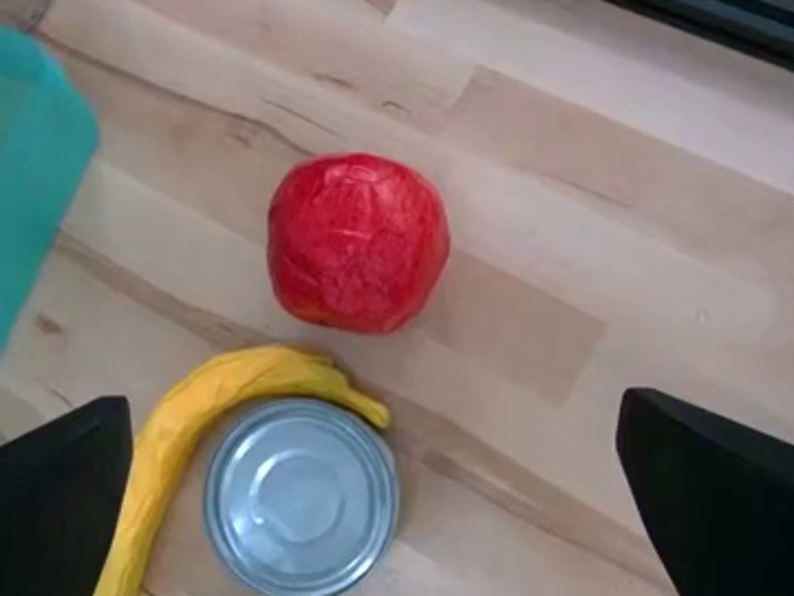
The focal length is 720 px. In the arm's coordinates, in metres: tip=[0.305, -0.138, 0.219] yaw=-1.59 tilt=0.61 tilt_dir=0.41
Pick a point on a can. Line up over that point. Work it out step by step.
Can: at (301, 473)
Where the gripper would land: (486, 450)
Error right in the picture ≈ -0.078 m
Error up in the picture ≈ -0.010 m
Picture right, in the arm's axes = (cos(yaw), sin(yaw)) = (cos(-1.59), sin(-1.59)) = (-0.019, -1.000)
Picture up, in the arm's axes = (-sin(yaw), cos(yaw)) = (1.000, -0.019)
Move = error right × picture right + error up × picture up = -0.078 × (-0.019, -1.000) + (-0.010) × (1.000, -0.019) = (-0.009, 0.078) m
Target = tip + move = (0.305, -0.138) + (-0.009, 0.078) = (0.296, -0.060) m
Length of the move = √((-0.009)² + 0.078²) = 0.079 m
Already lined up (within 0.02 m)? 0.079 ≥ 0.02, so no
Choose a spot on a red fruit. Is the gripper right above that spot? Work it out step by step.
Red fruit: at (360, 237)
Where the gripper would land: (486, 450)
Error right in the picture ≈ -0.040 m
Error up in the picture ≈ 0.079 m
Picture right, in the arm's axes = (cos(yaw), sin(yaw)) = (cos(-1.59), sin(-1.59)) = (-0.019, -1.000)
Picture up, in the arm's axes = (-sin(yaw), cos(yaw)) = (1.000, -0.019)
Move = error right × picture right + error up × picture up = -0.040 × (-0.019, -1.000) + 0.079 × (1.000, -0.019) = (0.080, 0.038) m
Target = tip + move = (0.305, -0.138) + (0.080, 0.038) = (0.385, -0.100) m
Length of the move = √(0.080² + 0.038²) = 0.089 m
Lined up (within 0.02 m)? 0.089 ≥ 0.02, so no
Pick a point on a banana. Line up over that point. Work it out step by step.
Banana: at (256, 371)
Where the gripper would land: (486, 450)
Error right in the picture ≈ -0.098 m
Error up in the picture ≈ 0.033 m
Picture right, in the arm's axes = (cos(yaw), sin(yaw)) = (cos(-1.59), sin(-1.59)) = (-0.019, -1.000)
Picture up, in the arm's axes = (-sin(yaw), cos(yaw)) = (1.000, -0.019)
Move = error right × picture right + error up × picture up = -0.098 × (-0.019, -1.000) + 0.033 × (1.000, -0.019) = (0.035, 0.097) m
Target = tip + move = (0.305, -0.138) + (0.035, 0.097) = (0.340, -0.041) m
Length of the move = √(0.035² + 0.097²) = 0.103 m
Already lined up (within 0.02 m)? 0.103 ≥ 0.02, so no
